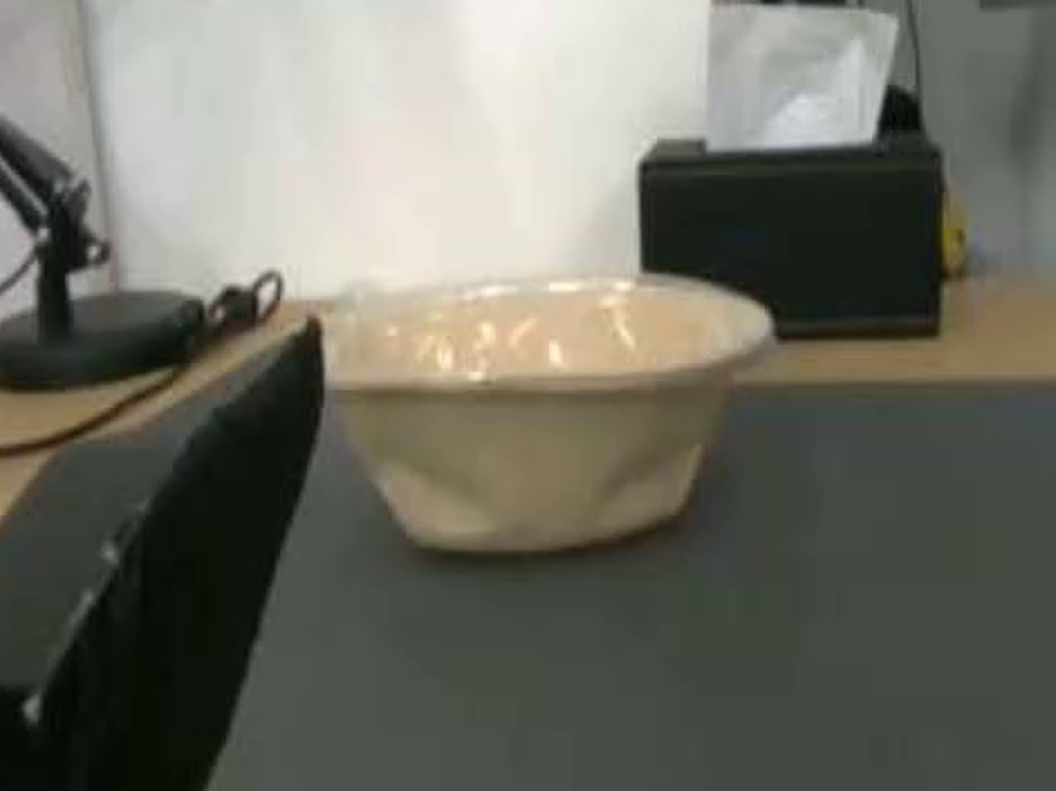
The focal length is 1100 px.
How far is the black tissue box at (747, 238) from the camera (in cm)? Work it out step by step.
Actual size ≈ 19.4 cm
Opposite edges: (642, 241), (940, 234)
Apparent size = √((940 - 642)² + (241 - 234)²) = 298 px
Depth = focal length · actual size / apparent size = 1100 · 19.4 / 298 = 71.6 cm
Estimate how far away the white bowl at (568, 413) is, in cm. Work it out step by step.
Actual size ≈ 15.6 cm
Opposite edges: (344, 425), (720, 406)
Apparent size = √((720 - 344)² + (425 - 406)²) = 376 px
Depth = focal length · actual size / apparent size = 1100 · 15.6 / 376 = 45.6 cm
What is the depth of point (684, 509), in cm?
50.4
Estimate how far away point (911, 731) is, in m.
0.357
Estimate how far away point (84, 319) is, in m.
0.777
